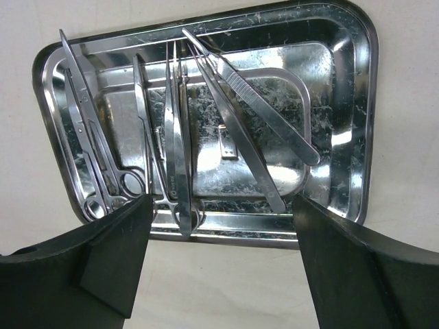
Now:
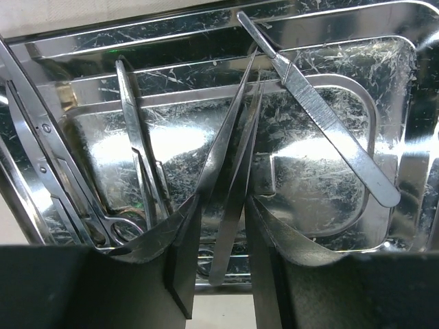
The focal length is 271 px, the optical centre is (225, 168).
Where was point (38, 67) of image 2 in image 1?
[85, 60]
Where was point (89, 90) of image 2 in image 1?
[115, 76]
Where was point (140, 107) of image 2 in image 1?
[147, 88]
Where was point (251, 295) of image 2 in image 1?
[223, 250]
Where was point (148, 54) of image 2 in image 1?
[153, 52]
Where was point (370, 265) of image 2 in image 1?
on the gripper
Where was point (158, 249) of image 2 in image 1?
on the gripper
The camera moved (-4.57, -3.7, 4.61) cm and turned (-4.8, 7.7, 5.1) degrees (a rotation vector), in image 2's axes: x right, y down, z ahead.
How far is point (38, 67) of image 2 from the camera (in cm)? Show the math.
Same point in image 1: (85, 60)
Lens distortion: small
With the camera's turn undone = (85, 60) rotated by (4.8, -7.7, -5.1) degrees = (17, 38)
Parallax in y = 38 - 67 = -29 px
Pixels from centre = 38 - 168 = -130 px
Depth = (focal length · move down - pixels from centre · move ahead) / parallax = (271 · (-3.7) - (-130) · 4.61) / (-29) = (-1002.7 - (-599.3)) / (-29) = -403.4 / (-29) = 13.9 cm
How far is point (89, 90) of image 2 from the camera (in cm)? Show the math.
Same point in image 1: (115, 76)
Lens distortion: small
With the camera's turn undone = (115, 76) rotated by (4.8, -7.7, -5.1) degrees = (55, 55)
Parallax in y = 55 - 90 = -35 px
Pixels from centre = 55 - 168 = -113 px
Depth = (focal length · move down - pixels from centre · move ahead) / parallax = (271 · (-3.7) - (-113) · 4.61) / (-35) = (-1002.7 - (-520.93)) / (-35) = -481.77 / (-35) = 13.8 cm
